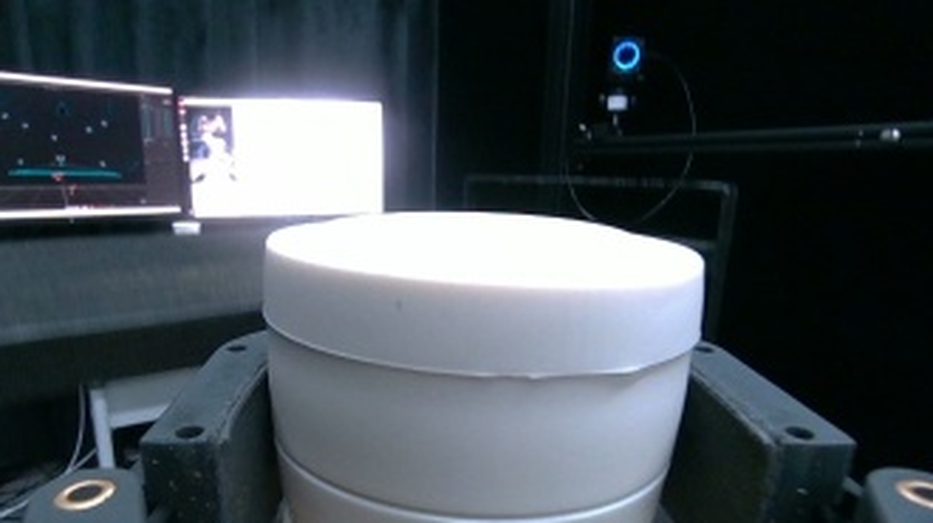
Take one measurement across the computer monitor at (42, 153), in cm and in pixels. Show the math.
True span ≈ 44.8 cm
Edges: (42, 77), (42, 221)
Apparent span = 221 - 77 = 144 px
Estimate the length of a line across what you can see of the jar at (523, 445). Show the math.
True span ≈ 5.0 cm
Edges: (278, 445), (671, 445)
Apparent span = 671 - 278 = 393 px
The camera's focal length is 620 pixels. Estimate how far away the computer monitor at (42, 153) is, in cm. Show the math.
Depth = focal length * true span / apparent span = 620 * 44.8 / 144 = 192.9 cm
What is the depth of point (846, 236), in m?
1.03
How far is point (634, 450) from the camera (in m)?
0.07
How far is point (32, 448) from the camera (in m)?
1.77
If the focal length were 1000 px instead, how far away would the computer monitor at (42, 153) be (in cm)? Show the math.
Depth = focal length * true span / apparent span = 1000 * 44.8 / 144 = 311.1 cm
